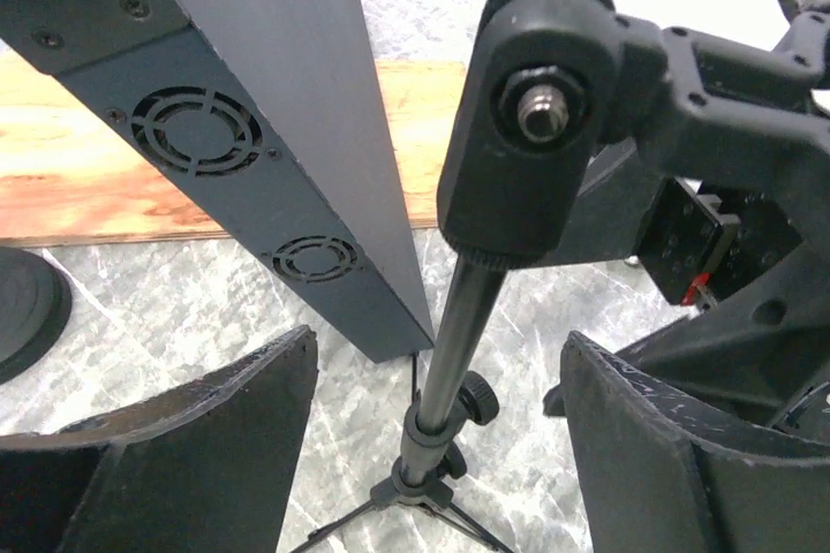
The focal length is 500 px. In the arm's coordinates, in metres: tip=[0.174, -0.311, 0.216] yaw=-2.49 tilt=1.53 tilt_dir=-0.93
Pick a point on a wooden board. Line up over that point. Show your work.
Wooden board: at (68, 189)
Going straight down, the gripper lands at: (409, 459)
Offset right in the image ≈ -0.276 m
Offset up in the image ≈ 0.207 m
Image right, in the arm's axes = (cos(yaw), sin(yaw)) = (cos(-2.49), sin(-2.49)) = (-0.795, -0.606)
Image up, in the arm's axes = (-sin(yaw), cos(yaw)) = (0.606, -0.795)
Move = offset right × image right + offset up × image up = -0.276 × (-0.795, -0.606) + 0.207 × (0.606, -0.795) = (0.345, 0.003) m
New position = tip + move = (0.174, -0.311) + (0.345, 0.003) = (0.519, -0.308) m
Length of the move = √(0.345² + 0.003²) = 0.345 m
Lined up before moving (within 0.02 m)? 0.345 ≥ 0.02, so no
